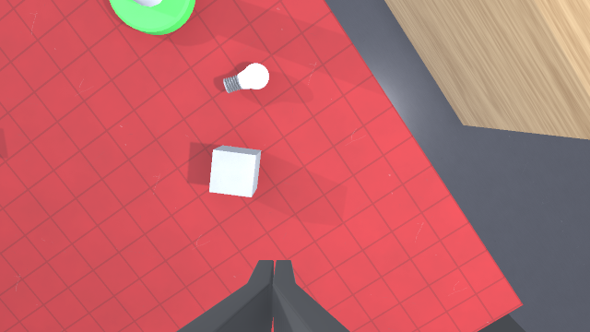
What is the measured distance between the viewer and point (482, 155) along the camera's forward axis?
128.9 cm

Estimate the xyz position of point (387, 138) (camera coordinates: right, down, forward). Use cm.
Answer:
(10.6, -3.1, 42.6)

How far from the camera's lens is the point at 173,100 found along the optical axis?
1.398 ft

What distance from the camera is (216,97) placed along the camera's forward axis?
424mm

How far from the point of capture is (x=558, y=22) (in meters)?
0.596

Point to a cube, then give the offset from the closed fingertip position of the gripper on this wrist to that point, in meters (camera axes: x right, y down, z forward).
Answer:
(234,171), offset (-0.056, -0.039, 0.249)

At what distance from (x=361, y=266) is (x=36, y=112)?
42.4cm

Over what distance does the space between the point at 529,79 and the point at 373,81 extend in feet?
1.736

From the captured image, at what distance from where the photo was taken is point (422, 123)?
1277 millimetres

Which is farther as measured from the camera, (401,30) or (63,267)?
(401,30)

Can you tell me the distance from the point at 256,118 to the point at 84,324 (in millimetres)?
343

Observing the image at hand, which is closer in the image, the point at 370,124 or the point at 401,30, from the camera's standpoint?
the point at 370,124

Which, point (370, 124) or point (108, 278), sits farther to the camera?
point (108, 278)

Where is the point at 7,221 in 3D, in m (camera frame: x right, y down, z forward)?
(-0.351, 0.068, 0.455)

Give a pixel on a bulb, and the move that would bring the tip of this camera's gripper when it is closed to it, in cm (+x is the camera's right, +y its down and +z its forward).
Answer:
(248, 78), offset (-4.2, -13.7, 25.4)

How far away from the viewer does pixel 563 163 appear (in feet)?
4.218

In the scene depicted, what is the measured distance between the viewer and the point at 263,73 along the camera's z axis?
39.5cm

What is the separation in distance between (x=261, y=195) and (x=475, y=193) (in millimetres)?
1102

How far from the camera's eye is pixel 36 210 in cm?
45.2
